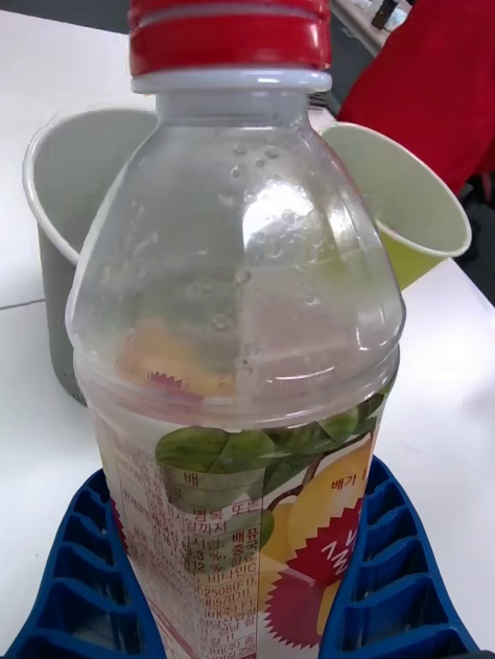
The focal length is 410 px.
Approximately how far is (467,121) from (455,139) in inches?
1.45

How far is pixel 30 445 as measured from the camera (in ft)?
1.217

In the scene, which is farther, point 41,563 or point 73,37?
point 73,37

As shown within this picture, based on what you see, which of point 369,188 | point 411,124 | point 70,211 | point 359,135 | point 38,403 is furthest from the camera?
point 411,124

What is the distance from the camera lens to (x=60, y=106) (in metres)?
0.627

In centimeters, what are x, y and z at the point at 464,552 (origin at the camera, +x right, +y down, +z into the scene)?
(26.4, 27.3, 49.6)

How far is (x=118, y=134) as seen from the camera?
32.2 cm

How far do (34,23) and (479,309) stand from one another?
3.258ft

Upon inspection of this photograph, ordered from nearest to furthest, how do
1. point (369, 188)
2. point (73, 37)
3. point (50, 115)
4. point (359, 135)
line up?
point (359, 135)
point (369, 188)
point (50, 115)
point (73, 37)

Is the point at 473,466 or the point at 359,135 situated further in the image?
the point at 473,466

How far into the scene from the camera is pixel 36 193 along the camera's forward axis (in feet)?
0.785

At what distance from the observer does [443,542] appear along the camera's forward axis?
49.3cm

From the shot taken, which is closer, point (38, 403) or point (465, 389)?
point (38, 403)

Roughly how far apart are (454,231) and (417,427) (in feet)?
0.895

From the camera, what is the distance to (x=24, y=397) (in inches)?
15.41

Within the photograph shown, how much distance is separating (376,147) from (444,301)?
39.4 cm

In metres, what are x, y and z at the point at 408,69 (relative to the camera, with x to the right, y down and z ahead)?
(0.346, -0.559, 0.875)

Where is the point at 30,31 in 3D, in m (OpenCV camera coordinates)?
(-0.374, -0.513, 0.701)

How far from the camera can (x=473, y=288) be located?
34.17 inches

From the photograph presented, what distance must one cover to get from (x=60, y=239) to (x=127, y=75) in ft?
2.211

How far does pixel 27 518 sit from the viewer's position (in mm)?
340

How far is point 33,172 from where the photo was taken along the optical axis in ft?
0.799

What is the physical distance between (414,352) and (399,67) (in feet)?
2.138
